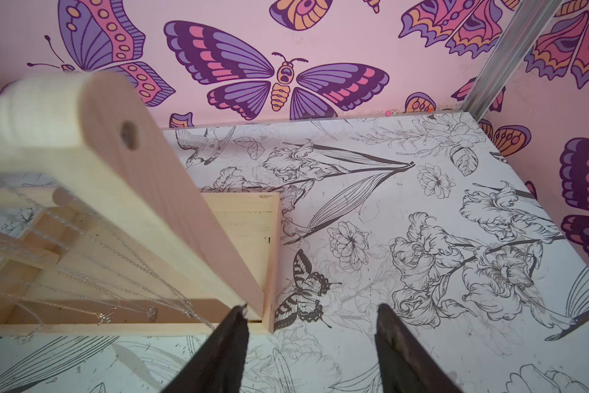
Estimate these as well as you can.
Which way to the pale wooden jewelry display stand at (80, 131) from the tool tip, left or right?
=> left
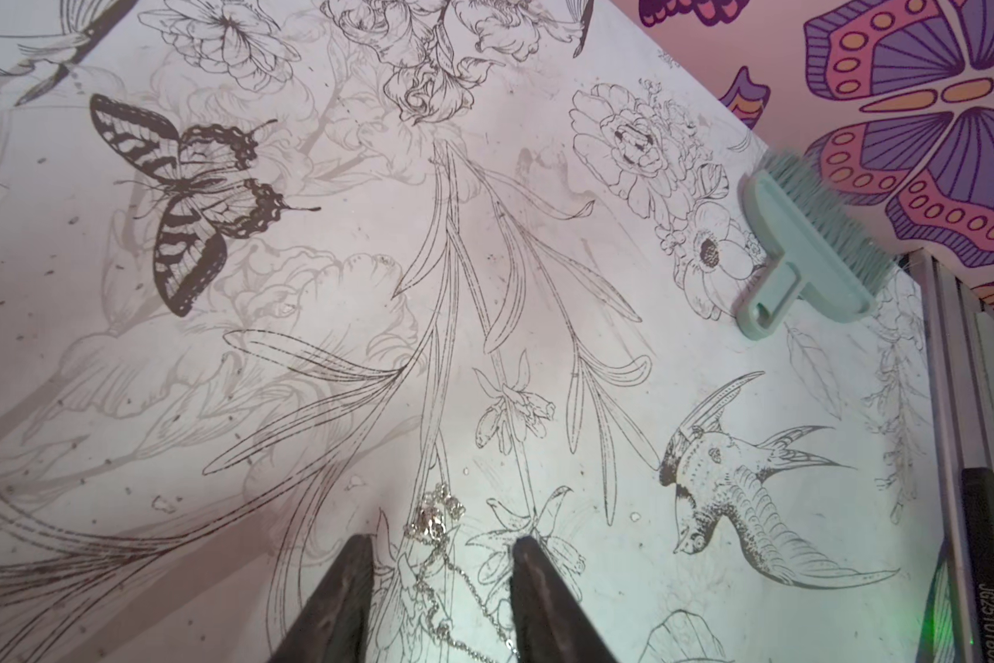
Which way to the teal hand brush from the tool tip, left or right?
=> right
